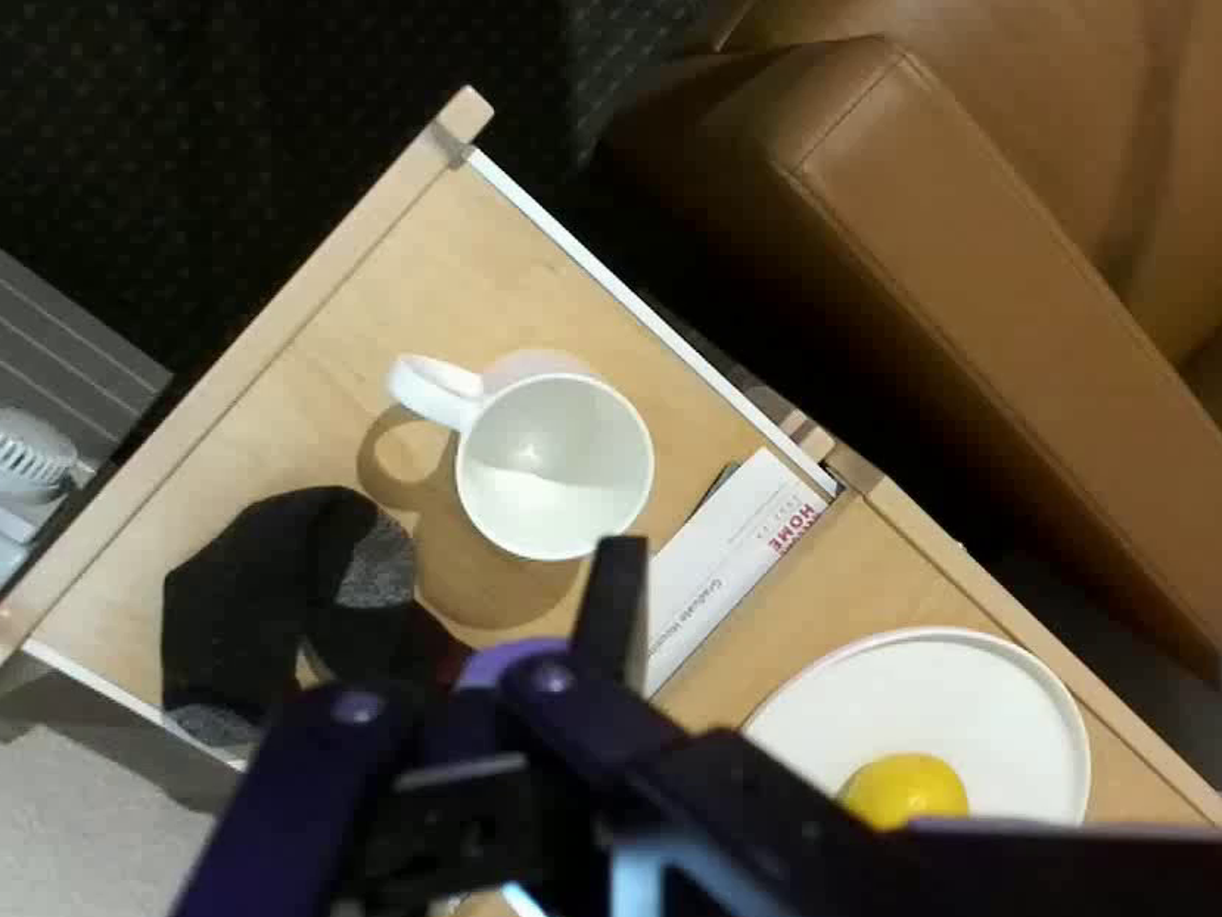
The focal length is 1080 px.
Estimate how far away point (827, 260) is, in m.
0.650
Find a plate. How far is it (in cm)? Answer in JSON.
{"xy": [976, 692], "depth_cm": 64.6}
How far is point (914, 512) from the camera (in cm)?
61.2
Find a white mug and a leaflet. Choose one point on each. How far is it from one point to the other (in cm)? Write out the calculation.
White mug: at (556, 468), depth ≈ 56.9 cm
Leaflet: at (724, 559), depth ≈ 62.5 cm
Difference in the image plane ≈ 10.2 cm
Depth difference = 62.5 − 56.9 = 5.6 cm
Distance = √(difference in the image plane² + depth difference²) = √(10.2² + 5.6²) = 11.6 cm
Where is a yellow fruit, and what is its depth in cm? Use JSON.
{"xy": [905, 788], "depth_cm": 62.3}
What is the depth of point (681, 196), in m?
0.900
